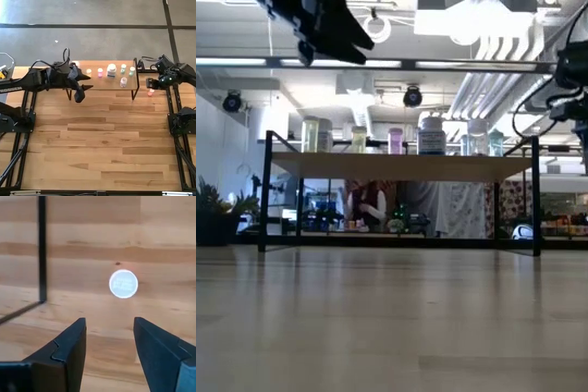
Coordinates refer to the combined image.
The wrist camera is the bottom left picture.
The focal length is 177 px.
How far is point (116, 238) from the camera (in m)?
0.23
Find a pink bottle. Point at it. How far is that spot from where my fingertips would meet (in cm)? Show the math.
Where the fingertips would meet: pixel (113, 324), depth ≈ 10.9 cm
Pink bottle: pixel (123, 283), depth ≈ 16.6 cm
Forward = object depth - fingertip depth = 16.6 - 10.9 = 5.7 cm
Right of the fingertips ≈ 1.6 cm
Down from the fingertips ≈ -2.9 cm
Straight-line distance = sqrt(forward^2 + right^2 + down^2) = sqrt(5.7^2 + 1.6^2 + (-2.9)^2) = 6.6 cm
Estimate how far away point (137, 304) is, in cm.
23.6
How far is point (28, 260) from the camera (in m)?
0.25
